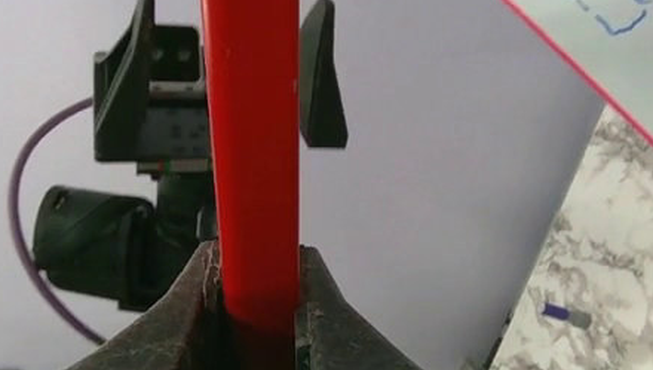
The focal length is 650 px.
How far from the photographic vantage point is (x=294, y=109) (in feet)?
0.294

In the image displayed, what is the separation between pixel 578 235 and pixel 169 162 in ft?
1.940

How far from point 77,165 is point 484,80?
519 mm

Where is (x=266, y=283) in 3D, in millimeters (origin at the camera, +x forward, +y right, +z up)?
(102, -10, -15)

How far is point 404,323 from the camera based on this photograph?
891 mm

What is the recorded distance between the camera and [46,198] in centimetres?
38.7

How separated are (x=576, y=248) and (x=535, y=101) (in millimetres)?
199

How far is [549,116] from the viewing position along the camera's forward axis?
2.792 feet

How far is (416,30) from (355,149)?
0.166 meters

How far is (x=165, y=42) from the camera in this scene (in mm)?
426

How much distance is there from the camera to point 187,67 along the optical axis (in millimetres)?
426

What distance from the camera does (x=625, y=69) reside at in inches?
21.71

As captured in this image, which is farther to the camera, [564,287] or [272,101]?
[564,287]

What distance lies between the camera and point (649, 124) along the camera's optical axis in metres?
0.556

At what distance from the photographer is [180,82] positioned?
0.417m

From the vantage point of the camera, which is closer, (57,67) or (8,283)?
(57,67)

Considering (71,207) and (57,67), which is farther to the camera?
(57,67)

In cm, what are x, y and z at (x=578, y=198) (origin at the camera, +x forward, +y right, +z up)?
(79.7, 30.4, -1.6)

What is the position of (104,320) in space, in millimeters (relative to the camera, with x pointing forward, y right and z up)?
(826, -290, -176)

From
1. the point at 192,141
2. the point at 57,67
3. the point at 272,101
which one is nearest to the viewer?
the point at 272,101

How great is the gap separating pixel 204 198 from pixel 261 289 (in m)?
0.267

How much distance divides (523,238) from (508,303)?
0.095 meters

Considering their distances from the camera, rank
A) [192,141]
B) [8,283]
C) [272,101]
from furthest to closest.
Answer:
[8,283] → [192,141] → [272,101]
